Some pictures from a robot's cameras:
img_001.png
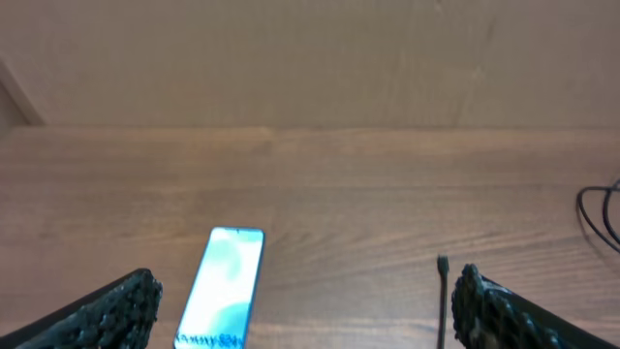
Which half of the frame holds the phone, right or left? left
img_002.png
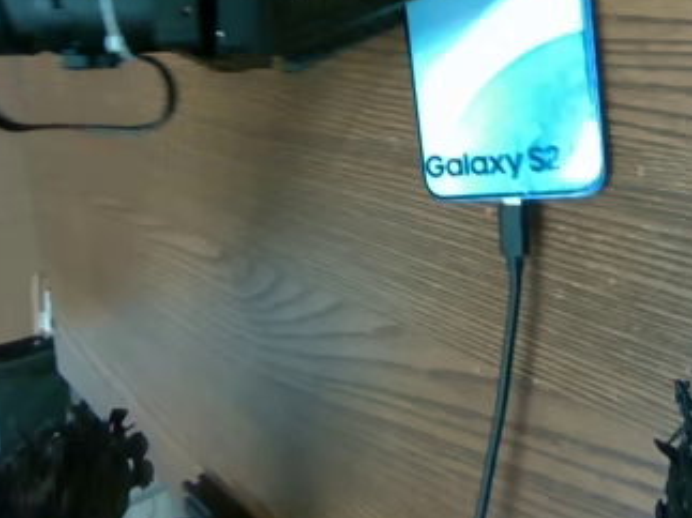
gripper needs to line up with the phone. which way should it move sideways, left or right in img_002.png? right
